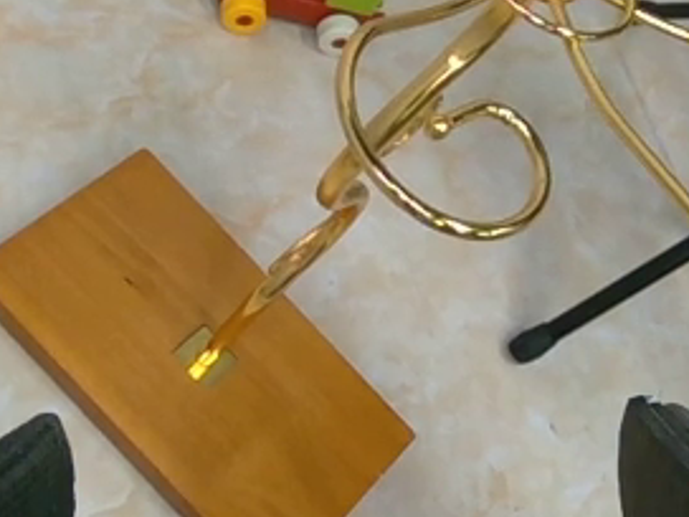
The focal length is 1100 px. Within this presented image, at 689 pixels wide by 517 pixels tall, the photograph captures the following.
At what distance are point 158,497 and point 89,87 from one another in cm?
23.4

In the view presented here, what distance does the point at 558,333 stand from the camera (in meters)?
0.65

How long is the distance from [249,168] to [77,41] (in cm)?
12.0

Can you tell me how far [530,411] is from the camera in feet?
2.12

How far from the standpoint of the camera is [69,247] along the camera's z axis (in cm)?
54.4

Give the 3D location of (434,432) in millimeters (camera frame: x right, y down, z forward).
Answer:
(51, 97, 612)

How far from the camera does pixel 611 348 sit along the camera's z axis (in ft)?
2.29

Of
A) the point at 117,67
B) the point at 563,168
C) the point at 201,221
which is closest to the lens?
the point at 201,221

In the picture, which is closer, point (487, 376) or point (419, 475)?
point (419, 475)

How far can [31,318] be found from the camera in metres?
0.52

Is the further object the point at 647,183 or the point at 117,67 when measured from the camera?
the point at 647,183

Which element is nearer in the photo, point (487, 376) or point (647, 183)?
point (487, 376)

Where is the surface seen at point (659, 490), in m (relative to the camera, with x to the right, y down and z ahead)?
(0.037, 0.027, 0.128)

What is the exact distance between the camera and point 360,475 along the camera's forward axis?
55.8 centimetres

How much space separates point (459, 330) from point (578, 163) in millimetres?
180

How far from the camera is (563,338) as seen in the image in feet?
2.13

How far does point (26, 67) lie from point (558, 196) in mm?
351

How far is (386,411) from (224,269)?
0.11 m

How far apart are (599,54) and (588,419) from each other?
299mm

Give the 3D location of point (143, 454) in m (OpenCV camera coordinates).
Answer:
(-0.095, 0.093, 0.515)

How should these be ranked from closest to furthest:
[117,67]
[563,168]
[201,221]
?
1. [201,221]
2. [117,67]
3. [563,168]

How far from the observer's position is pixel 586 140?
0.77 m

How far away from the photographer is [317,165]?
26.08 inches
